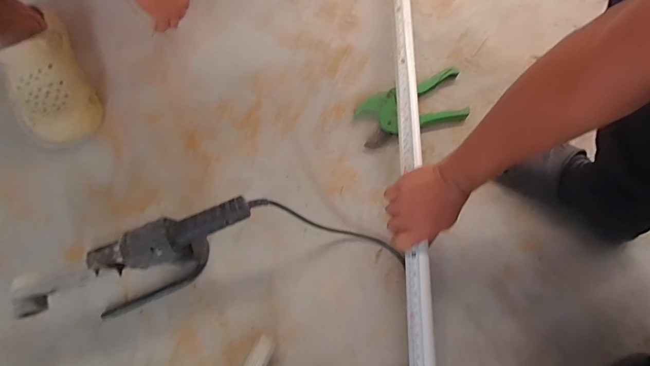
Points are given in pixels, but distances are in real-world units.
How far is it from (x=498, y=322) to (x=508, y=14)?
1.888 ft

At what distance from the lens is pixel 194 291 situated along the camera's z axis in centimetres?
56.6

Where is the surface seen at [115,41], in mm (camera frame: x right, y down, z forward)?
(-390, -263, 678)

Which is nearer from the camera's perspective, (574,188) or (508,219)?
(574,188)

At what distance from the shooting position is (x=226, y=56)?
69.0 centimetres

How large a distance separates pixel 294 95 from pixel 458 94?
0.297 metres

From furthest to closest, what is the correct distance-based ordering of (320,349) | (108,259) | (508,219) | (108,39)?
(108,39) → (508,219) → (320,349) → (108,259)

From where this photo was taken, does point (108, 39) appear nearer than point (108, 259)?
No

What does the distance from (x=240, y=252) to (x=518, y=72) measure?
0.589m

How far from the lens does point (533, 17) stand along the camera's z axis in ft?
2.337

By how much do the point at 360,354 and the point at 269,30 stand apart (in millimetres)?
598

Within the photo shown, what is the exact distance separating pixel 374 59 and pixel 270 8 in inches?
9.40

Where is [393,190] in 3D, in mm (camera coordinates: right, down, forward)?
(97, 11, 518)

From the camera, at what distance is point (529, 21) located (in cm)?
70.8

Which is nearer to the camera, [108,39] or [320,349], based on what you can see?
[320,349]

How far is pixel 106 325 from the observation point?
55.2 cm

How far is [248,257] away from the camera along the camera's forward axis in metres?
0.571

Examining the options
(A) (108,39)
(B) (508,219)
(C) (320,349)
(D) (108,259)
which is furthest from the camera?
(A) (108,39)

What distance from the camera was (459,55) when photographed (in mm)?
686

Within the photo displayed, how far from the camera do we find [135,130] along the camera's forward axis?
2.069ft

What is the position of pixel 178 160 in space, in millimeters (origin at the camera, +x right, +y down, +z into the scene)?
(-248, -38, 618)

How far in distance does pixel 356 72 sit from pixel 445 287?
402 mm

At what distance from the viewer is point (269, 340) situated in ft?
1.739
